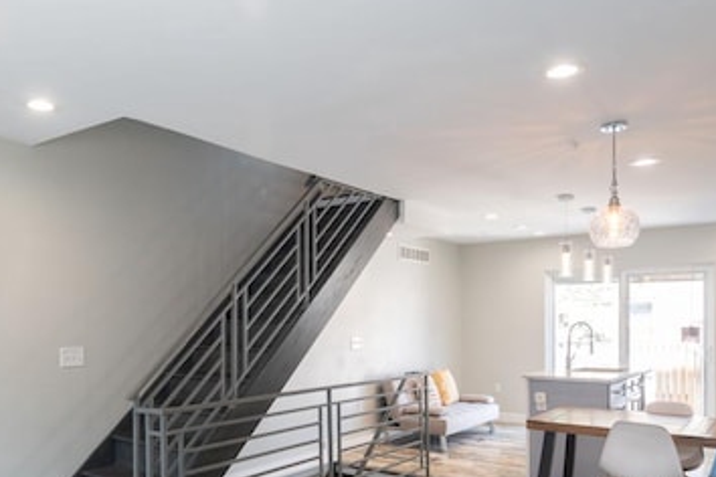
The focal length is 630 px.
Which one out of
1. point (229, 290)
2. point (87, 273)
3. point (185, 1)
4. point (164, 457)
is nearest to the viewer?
point (185, 1)

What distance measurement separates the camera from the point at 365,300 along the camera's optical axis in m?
7.49

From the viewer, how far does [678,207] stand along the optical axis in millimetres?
6820

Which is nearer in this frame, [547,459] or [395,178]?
[547,459]

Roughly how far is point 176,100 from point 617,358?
23.4ft

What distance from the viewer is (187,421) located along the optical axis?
4.17m

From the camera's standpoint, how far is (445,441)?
7041 millimetres

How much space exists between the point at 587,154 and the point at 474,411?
3820 millimetres

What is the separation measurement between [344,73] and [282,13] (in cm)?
66

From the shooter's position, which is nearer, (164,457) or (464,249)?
(164,457)

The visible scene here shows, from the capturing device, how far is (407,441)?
6.87 meters

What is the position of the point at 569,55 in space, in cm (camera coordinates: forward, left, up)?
(292, -86, 75)

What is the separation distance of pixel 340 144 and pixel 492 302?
5841 mm

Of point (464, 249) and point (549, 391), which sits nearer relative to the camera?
point (549, 391)

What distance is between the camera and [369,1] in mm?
2346

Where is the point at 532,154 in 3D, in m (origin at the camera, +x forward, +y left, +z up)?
(4.55, -1.14, 0.54)

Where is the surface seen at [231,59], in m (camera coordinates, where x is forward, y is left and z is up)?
(2.75, 0.55, 0.75)

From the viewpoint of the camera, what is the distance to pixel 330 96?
3276 mm

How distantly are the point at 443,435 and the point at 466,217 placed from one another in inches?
92.6

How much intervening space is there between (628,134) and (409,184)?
1721mm

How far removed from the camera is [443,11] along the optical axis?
2460 millimetres

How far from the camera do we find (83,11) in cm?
226

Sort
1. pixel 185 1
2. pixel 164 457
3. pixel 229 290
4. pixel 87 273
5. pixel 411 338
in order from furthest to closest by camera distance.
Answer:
pixel 411 338
pixel 229 290
pixel 87 273
pixel 164 457
pixel 185 1
